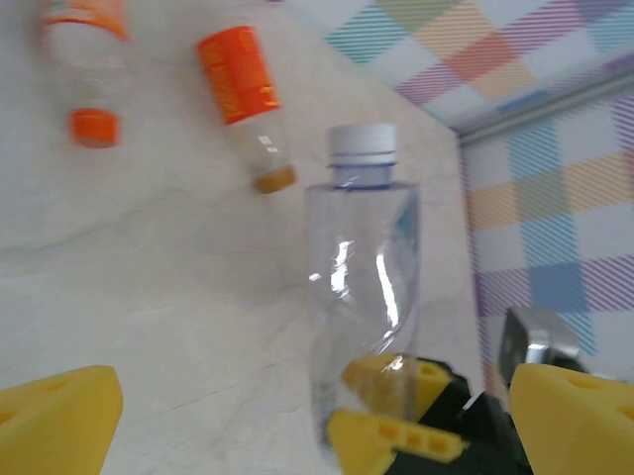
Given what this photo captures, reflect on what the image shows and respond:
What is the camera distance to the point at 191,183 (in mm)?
353

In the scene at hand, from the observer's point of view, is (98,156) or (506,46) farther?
(506,46)

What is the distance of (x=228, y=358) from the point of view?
1.137ft

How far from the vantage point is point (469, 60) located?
60.9cm

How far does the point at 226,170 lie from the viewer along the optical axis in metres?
0.382

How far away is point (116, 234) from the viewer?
0.299m

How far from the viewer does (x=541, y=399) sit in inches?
3.21

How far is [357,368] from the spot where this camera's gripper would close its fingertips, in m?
0.106

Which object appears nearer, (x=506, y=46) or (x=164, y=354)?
(x=164, y=354)

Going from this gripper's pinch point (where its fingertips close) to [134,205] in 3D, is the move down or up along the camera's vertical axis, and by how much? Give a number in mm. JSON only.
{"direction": "up", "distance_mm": 62}

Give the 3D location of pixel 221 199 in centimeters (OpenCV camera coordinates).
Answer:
(-8.6, -3.8, 37.1)

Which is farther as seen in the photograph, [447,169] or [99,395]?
[447,169]

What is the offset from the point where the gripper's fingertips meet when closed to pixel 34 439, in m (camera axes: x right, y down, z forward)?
(-0.048, -0.001, -0.026)

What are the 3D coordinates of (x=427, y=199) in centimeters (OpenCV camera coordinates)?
(19.7, -6.7, 65.9)

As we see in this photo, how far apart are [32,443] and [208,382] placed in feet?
0.921

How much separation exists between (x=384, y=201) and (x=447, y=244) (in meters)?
0.554

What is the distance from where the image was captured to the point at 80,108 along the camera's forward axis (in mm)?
258

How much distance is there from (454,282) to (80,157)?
589mm

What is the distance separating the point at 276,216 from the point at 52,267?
0.697 feet

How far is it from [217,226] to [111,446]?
19.1 centimetres

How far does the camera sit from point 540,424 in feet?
0.270

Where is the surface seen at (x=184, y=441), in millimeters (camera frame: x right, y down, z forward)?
(-100, 161, 306)

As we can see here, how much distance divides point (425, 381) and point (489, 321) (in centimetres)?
60.5

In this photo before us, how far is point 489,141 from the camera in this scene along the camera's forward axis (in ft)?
2.656

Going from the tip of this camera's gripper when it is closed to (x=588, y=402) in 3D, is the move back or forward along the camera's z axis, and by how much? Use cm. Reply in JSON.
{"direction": "back", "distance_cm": 2.3}

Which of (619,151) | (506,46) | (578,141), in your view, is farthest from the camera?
(578,141)

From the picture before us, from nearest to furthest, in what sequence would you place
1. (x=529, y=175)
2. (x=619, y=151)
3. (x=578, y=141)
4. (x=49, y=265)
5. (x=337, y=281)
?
(x=337, y=281) < (x=49, y=265) < (x=619, y=151) < (x=578, y=141) < (x=529, y=175)
